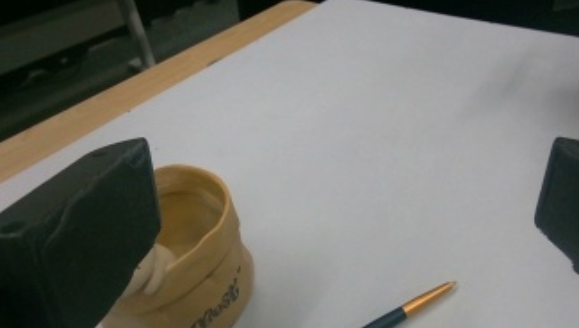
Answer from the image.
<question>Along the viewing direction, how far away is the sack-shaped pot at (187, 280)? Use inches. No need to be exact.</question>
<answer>It's 7in away.</answer>
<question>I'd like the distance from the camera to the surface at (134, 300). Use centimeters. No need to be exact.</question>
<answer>It's 17cm away.</answer>
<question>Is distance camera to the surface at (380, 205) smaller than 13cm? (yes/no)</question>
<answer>No.</answer>
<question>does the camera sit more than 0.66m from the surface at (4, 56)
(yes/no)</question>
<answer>Yes.</answer>
